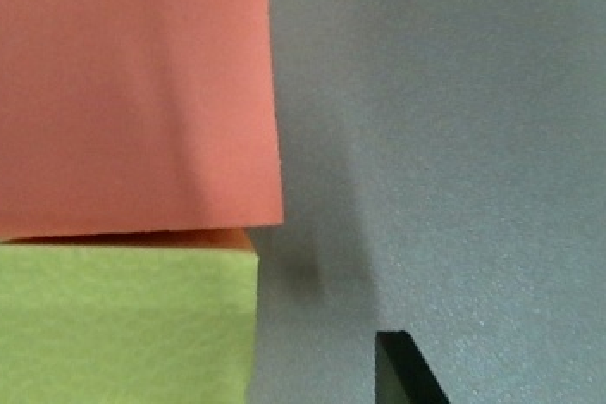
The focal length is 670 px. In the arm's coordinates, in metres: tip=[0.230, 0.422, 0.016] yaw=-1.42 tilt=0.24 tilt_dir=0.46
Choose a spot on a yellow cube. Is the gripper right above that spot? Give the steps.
Yellow cube: pixel (102, 377)
Going straight down, the gripper lands at: (182, 346)
Offset right in the picture ≈ -0.008 m
Offset up in the picture ≈ 0.004 m
Picture right, in the arm's axes = (cos(yaw), sin(yaw)) = (cos(-1.42), sin(-1.42)) = (0.150, -0.989)
Picture up, in the arm's axes = (-sin(yaw), cos(yaw)) = (0.989, 0.150)
Move = offset right · picture right + offset up · picture up = -0.008 · (0.150, -0.989) + 0.004 · (0.989, 0.150) = (0.003, 0.009) m
Goal = tip + move = (0.230, 0.422) + (0.003, 0.009) = (0.233, 0.431) m
Length of the move = √(0.003² + 0.009²) = 0.009 m
Lined up (within 0.02 m)? 0.009 < 0.02, so yes
